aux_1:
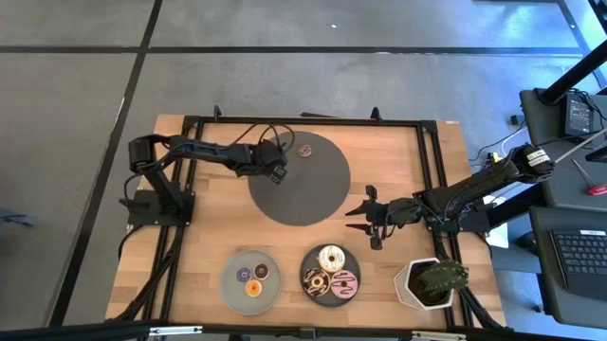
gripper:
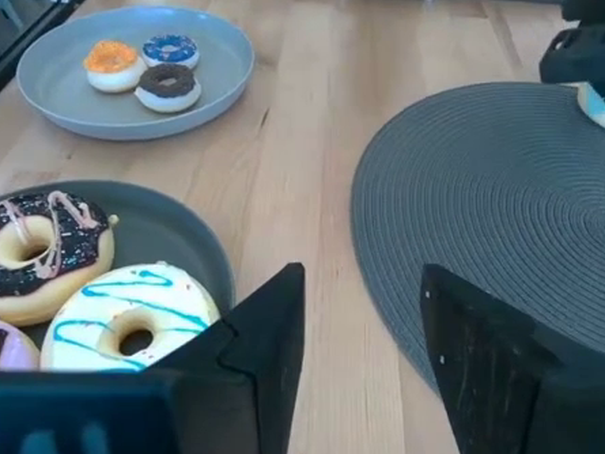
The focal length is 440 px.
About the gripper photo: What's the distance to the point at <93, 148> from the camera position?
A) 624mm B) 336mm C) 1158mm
B) 336mm
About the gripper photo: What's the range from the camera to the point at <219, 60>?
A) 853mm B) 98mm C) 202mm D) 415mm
D) 415mm
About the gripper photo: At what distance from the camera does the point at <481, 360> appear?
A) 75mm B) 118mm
A) 75mm
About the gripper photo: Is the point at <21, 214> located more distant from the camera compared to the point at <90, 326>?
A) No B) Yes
B) Yes
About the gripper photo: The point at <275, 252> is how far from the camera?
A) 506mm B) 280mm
B) 280mm
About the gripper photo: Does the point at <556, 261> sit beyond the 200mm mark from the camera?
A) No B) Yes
B) Yes
